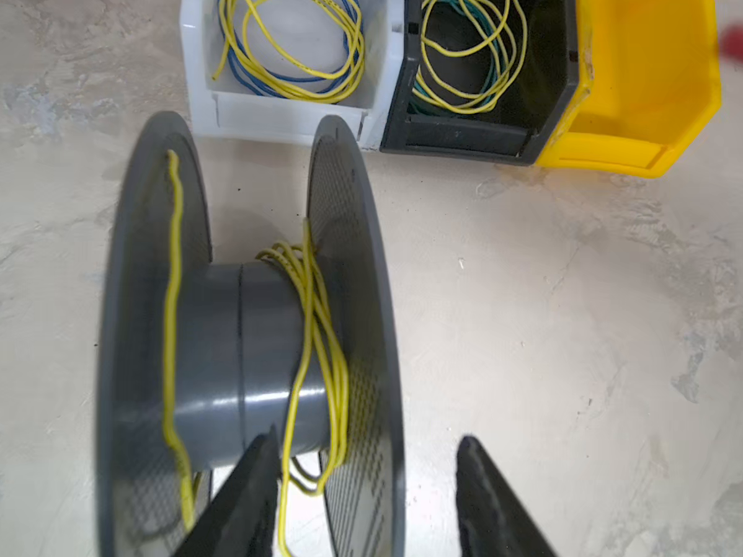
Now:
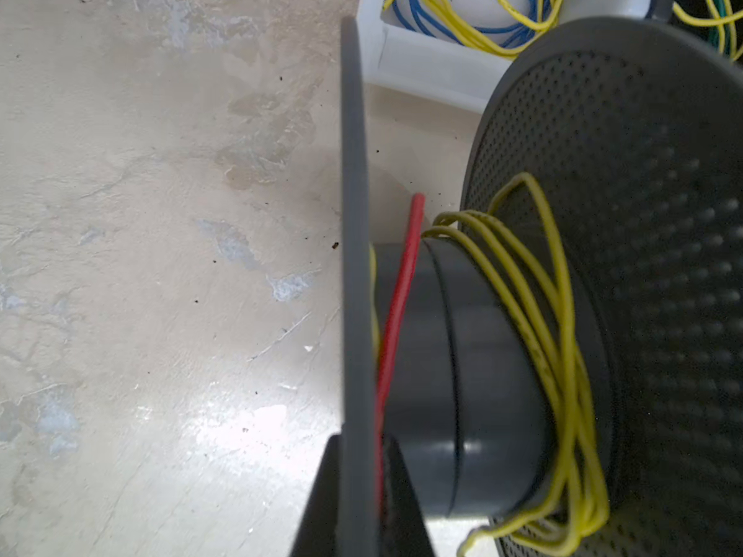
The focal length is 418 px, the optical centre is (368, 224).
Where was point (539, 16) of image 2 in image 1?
[349, 62]
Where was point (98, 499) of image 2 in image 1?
[26, 540]
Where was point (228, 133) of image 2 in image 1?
[104, 197]
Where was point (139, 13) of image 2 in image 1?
[8, 110]
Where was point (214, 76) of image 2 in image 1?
[84, 152]
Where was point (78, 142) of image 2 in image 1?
out of view
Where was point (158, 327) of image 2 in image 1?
[62, 374]
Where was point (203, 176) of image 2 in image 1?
[86, 237]
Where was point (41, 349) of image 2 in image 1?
out of view
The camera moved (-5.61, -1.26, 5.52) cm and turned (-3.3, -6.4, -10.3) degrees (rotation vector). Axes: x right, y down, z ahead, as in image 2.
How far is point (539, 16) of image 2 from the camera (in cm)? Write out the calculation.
Same point in image 1: (349, 62)
Lens distortion: small, but non-square pixels can throw off triangulation
Depth by eye ≈ 24.0 cm
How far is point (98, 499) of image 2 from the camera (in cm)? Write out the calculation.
Same point in image 1: (26, 540)
Lens distortion: small, but non-square pixels can throw off triangulation
Depth by eye ≈ 22.1 cm
